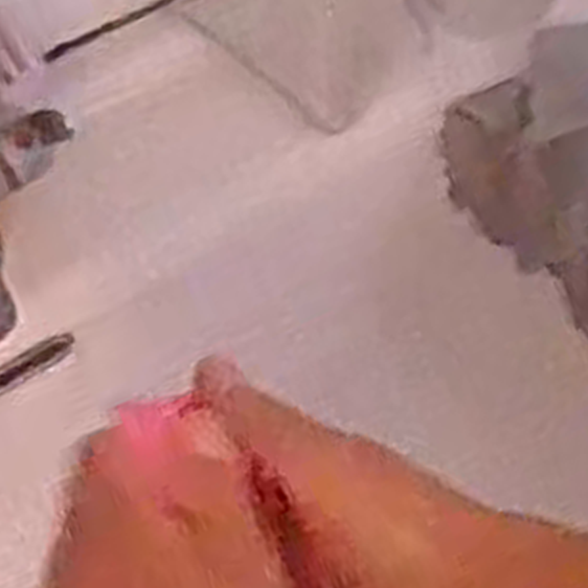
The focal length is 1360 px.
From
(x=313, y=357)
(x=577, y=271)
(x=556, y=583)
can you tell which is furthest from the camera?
(x=313, y=357)

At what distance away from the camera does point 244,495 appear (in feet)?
1.39

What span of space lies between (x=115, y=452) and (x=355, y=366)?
1.258 ft

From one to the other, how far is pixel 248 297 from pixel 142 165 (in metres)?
0.10

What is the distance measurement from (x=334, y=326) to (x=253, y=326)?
0.157ft

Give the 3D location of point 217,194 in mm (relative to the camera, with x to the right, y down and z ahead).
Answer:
(-43, -56, 769)

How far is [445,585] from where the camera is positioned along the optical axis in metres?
0.43

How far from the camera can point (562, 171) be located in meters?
0.70

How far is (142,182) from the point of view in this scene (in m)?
0.75

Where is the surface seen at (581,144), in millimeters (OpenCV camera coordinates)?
(149, -77, 696)

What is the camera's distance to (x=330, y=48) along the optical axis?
29.84 inches

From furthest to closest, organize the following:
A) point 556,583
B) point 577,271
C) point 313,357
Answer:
point 313,357
point 577,271
point 556,583

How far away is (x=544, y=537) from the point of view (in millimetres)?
417

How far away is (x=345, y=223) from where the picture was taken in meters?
0.79

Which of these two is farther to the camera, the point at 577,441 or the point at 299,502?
the point at 577,441

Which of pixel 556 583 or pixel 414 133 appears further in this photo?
pixel 414 133

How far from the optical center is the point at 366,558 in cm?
43.7

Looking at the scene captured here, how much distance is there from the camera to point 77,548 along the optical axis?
1.380 feet

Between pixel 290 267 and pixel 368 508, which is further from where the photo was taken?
pixel 290 267

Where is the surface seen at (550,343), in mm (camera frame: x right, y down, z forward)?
(142, 28, 752)

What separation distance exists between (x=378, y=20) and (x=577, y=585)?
430 mm

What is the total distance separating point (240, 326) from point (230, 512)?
368 mm
